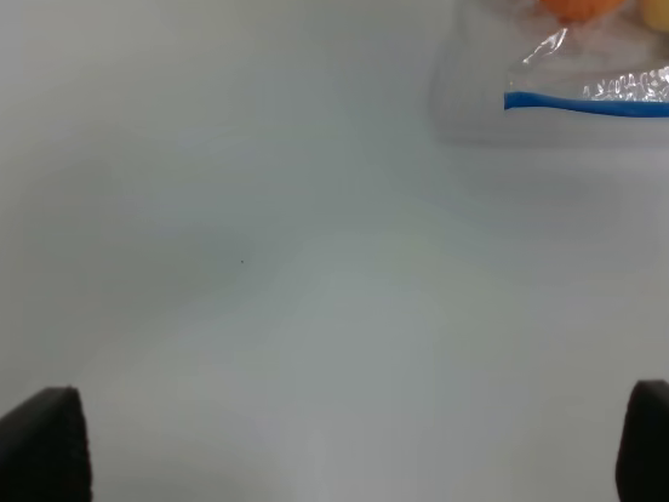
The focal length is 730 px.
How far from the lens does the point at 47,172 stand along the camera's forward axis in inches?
18.00

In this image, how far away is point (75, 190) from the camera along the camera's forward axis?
17.80 inches

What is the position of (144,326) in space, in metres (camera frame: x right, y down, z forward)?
(-0.104, 0.042, 0.405)

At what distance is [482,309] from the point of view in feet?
1.39

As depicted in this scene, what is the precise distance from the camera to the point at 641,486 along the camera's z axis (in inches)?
4.57

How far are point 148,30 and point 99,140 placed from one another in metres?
0.09

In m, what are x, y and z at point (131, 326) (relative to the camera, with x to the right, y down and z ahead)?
(-0.111, 0.042, 0.405)

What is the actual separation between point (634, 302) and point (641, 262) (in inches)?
1.11

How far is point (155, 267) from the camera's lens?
1.403ft

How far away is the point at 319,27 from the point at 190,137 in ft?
0.39

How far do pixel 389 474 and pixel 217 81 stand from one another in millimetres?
278

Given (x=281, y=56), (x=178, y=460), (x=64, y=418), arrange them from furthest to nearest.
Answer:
(x=281, y=56)
(x=178, y=460)
(x=64, y=418)

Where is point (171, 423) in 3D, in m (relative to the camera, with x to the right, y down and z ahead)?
(-0.083, 0.088, 0.374)

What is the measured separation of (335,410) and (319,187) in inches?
5.76

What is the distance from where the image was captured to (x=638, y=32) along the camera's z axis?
0.51 m

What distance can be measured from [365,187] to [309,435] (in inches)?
6.45

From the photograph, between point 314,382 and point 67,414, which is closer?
point 67,414

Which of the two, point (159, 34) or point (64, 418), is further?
point (159, 34)

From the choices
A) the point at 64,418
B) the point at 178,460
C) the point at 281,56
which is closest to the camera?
the point at 64,418

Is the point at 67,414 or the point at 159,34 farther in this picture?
the point at 159,34

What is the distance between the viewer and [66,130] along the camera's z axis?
0.47 metres

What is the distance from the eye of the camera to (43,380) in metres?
0.38

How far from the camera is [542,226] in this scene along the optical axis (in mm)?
452
